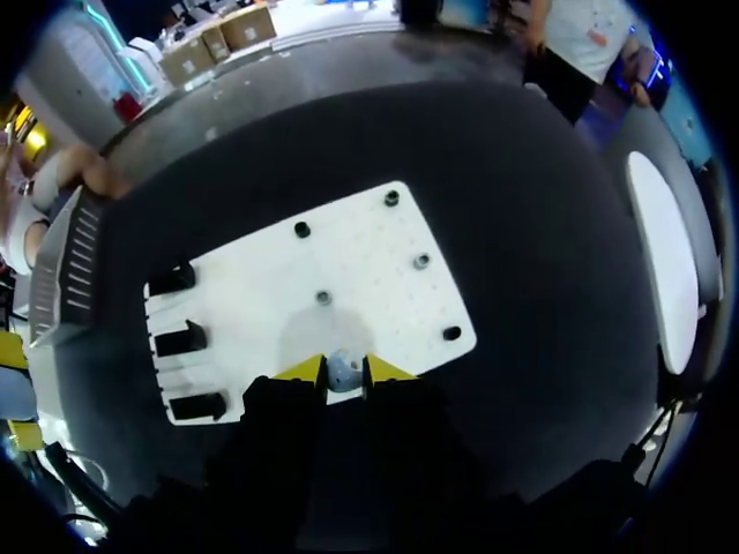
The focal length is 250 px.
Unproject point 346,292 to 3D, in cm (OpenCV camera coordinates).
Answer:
(-0.6, 1.8, 18.3)

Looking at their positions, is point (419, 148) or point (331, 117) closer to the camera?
point (419, 148)

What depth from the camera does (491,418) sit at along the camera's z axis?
0.486 ft

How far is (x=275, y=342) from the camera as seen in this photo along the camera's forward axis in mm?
176

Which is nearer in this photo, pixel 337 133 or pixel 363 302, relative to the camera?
pixel 363 302

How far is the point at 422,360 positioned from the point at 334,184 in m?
0.169

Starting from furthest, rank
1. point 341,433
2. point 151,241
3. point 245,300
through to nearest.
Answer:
1. point 151,241
2. point 245,300
3. point 341,433

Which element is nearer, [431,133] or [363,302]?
[363,302]

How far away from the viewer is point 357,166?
222 millimetres

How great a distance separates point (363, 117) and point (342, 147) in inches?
2.21

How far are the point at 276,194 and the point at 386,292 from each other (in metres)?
0.139

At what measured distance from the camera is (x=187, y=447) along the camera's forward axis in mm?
152

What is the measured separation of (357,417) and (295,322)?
0.286 feet

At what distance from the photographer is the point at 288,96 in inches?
11.59

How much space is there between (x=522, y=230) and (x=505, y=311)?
0.082 metres

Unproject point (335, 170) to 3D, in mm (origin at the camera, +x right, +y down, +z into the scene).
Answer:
(-19, -96, 223)

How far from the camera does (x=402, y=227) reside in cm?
19.5

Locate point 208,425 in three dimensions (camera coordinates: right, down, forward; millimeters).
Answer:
(-134, 143, 160)

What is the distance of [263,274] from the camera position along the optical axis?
0.193 m

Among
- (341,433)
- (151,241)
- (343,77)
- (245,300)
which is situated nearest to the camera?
(341,433)

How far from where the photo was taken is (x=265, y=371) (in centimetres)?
17.0

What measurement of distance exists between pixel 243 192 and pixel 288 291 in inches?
4.78

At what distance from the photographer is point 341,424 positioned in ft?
0.521
